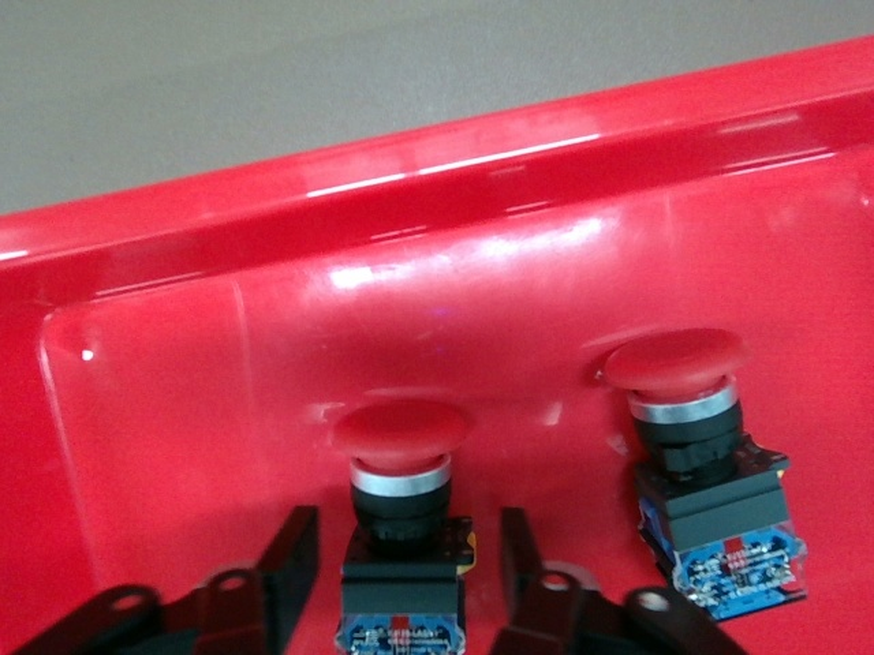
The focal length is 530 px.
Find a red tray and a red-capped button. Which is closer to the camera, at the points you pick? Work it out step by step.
Red tray: at (198, 321), depth ≈ 17.0 cm
Red-capped button: at (678, 365), depth ≈ 14.8 cm
Depths: 14.8 < 17.0
Answer: red-capped button
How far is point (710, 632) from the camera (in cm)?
9.7
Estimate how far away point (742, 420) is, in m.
0.146
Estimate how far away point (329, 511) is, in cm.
17.5
